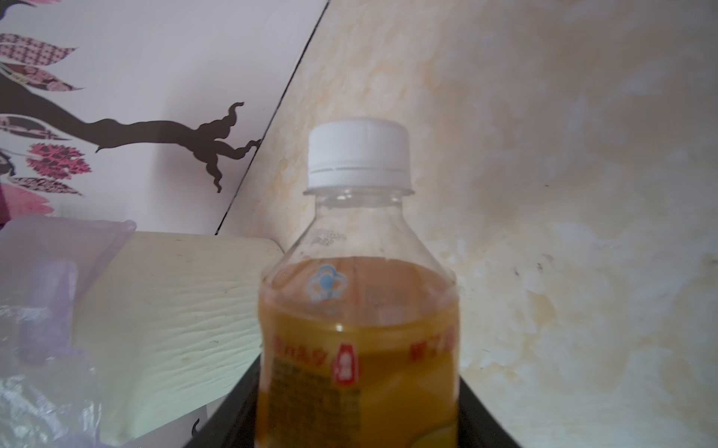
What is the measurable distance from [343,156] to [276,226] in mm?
406

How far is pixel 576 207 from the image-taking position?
0.163m

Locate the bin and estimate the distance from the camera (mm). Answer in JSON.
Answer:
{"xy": [175, 310], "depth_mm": 286}

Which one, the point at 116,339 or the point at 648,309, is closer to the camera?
the point at 648,309

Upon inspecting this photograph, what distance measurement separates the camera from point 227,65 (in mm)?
444

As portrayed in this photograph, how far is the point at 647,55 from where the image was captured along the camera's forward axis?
14.4 cm

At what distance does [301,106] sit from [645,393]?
453 mm

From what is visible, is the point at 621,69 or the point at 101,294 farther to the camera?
the point at 101,294

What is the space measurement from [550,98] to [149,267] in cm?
41.3

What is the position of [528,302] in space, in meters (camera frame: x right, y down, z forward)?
(0.128, 0.060, 0.179)

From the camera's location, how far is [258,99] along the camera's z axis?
0.504m

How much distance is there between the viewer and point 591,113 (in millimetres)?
160

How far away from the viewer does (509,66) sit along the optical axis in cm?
19.5

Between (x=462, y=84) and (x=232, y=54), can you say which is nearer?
(x=462, y=84)

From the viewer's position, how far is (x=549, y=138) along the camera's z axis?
0.574ft

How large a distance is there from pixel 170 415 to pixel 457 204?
1.292ft

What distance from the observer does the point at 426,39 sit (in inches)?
9.85

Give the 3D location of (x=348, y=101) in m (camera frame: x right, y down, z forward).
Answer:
(0.000, -0.137, 0.331)
